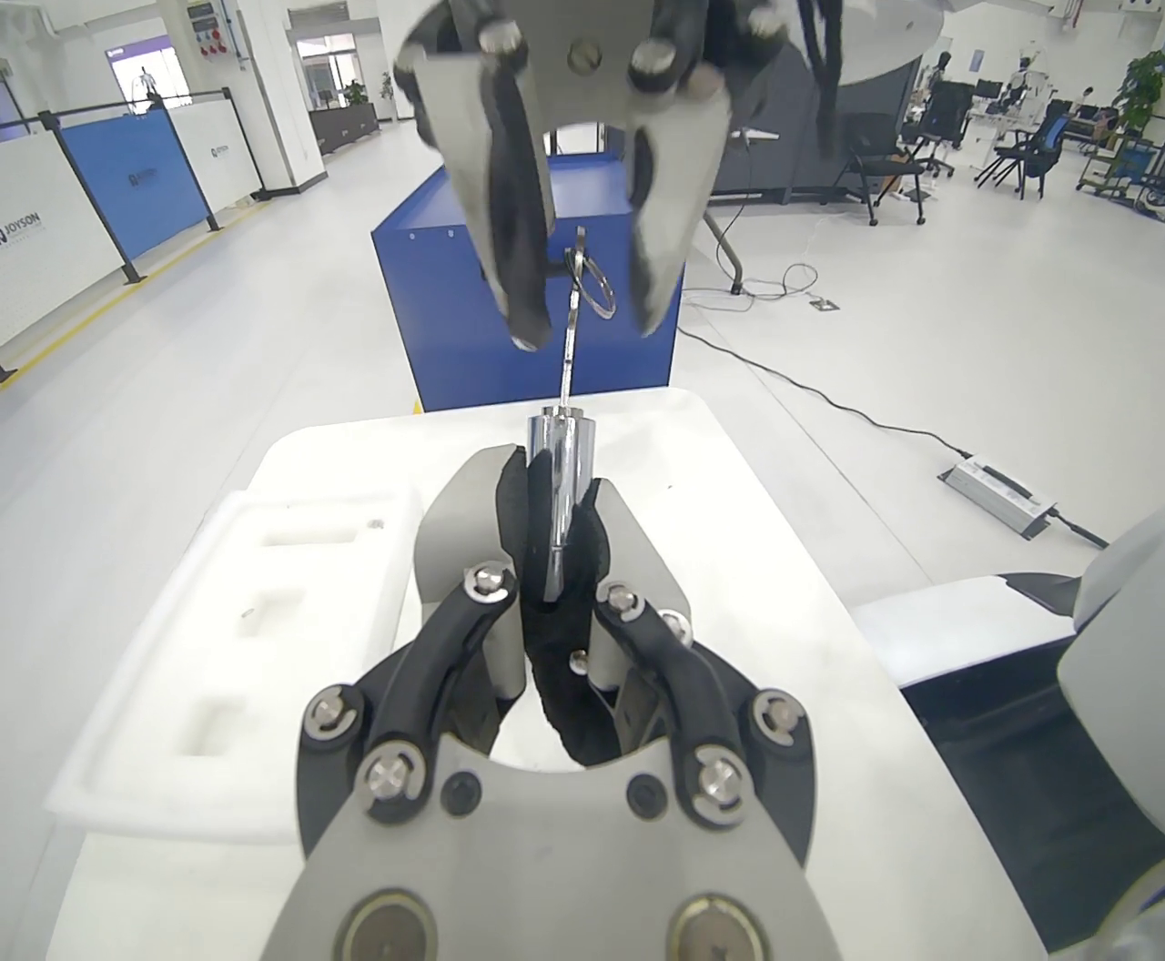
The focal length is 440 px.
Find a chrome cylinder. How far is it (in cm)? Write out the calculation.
Location: (560, 431)
Opposite edges: (561, 406), (561, 593)
Size in pixels = 593 - 406 = 187 px
Physical size ~ 4.9 cm
Distance from the camera = focal length * physical size / size in pixels = 440 * 4.9 / 187 = 11.5 cm
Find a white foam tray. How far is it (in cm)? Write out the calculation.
Location: (280, 601)
Opposite edges: (162, 837), (331, 500)
Size in pixels = sqrt((331 - 162)**2 + (837 - 500)**2) = 377 px
Physical size ~ 28.5 cm
Distance from the camera = focal length * physical size / size in pixels = 440 * 28.5 / 377 = 33.3 cm
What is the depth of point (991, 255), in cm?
276.7
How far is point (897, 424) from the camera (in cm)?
154.4
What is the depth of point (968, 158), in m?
4.289
